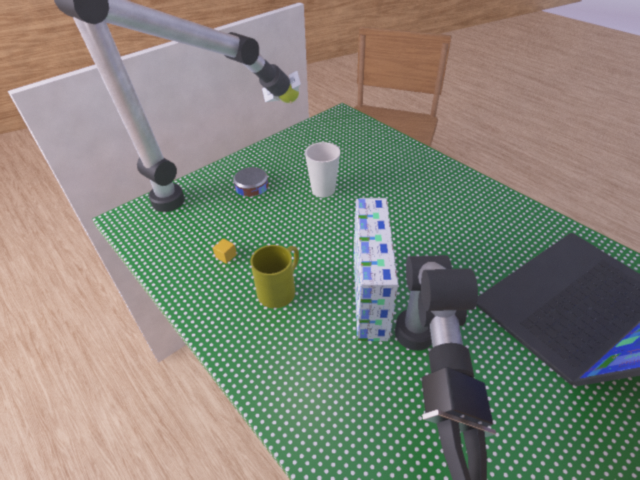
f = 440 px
- The mug located at (275, 284) and the cup located at (323, 170): which is further from the camera?
= cup
- Report the point-to-point distance between the cup located at (323, 170) and the mug located at (275, 284). Give it in cm. Leave out the unit.
= 33.6
- What's the distance to the spot at pixel (634, 369) from the camera position? Give it in cm. Leave out the unit.
= 61.6
- How far does the block located at (224, 251) lie from the point of view of this shot? Give it in cm. Leave out the unit.
= 91.9
- distance from camera to the can located at (251, 181)? Give it in cm. Leave out the unit.
= 108.2
- Camera-to-spot at pixel (326, 132) range? Give it in cm. Leave out the unit.
= 129.9
